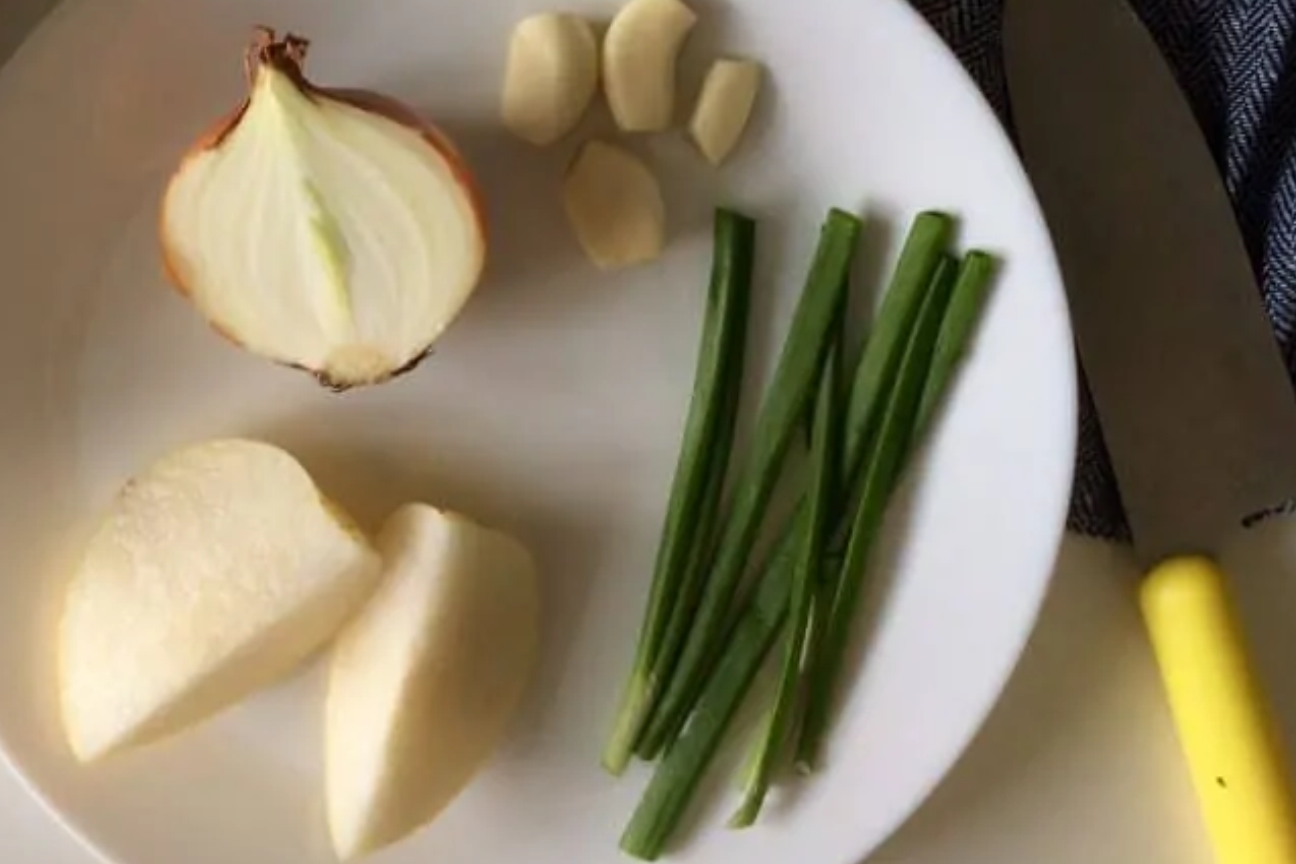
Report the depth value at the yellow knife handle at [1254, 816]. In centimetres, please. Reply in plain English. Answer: About 63.1 centimetres.
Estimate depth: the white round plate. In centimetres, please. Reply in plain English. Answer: The depth is 65.2 centimetres.
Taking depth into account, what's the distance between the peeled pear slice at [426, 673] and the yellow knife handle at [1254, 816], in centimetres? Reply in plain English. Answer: Approximately 18.0 centimetres.
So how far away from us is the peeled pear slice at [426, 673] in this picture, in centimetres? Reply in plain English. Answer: About 62.0 centimetres from the camera.
